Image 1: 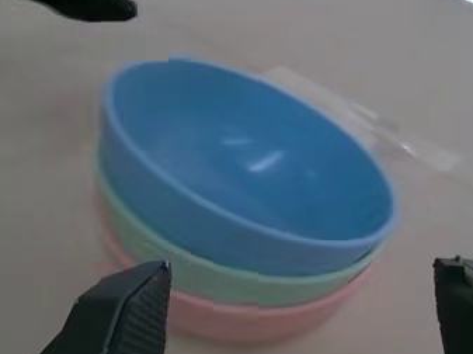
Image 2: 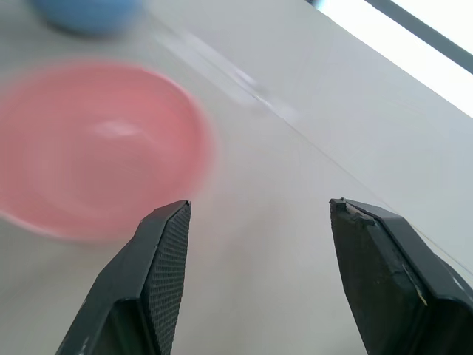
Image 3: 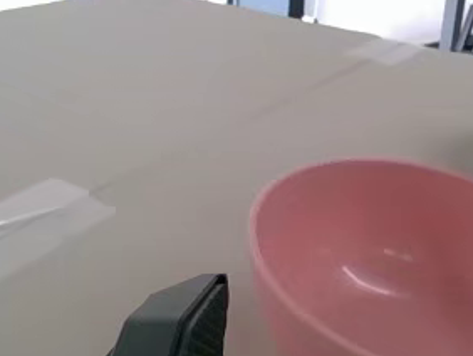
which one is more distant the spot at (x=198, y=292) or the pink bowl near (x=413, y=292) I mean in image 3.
The pink bowl near (x=413, y=292)
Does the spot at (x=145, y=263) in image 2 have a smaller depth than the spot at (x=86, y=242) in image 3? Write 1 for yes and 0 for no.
1
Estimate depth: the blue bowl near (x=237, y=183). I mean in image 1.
305 mm
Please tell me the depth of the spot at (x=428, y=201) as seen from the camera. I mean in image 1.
369 mm
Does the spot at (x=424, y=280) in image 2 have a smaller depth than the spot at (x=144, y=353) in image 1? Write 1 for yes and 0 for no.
1
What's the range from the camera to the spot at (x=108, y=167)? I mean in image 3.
430 mm
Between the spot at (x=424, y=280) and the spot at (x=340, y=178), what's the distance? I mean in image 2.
279 mm
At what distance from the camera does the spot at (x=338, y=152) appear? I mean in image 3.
462 mm
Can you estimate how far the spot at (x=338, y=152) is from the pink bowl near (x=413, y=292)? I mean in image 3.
185 mm
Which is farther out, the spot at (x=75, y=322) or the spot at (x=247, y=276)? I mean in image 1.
The spot at (x=247, y=276)
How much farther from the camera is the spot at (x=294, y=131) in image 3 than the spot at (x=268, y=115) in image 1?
186 mm
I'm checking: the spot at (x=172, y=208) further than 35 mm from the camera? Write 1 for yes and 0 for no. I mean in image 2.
1
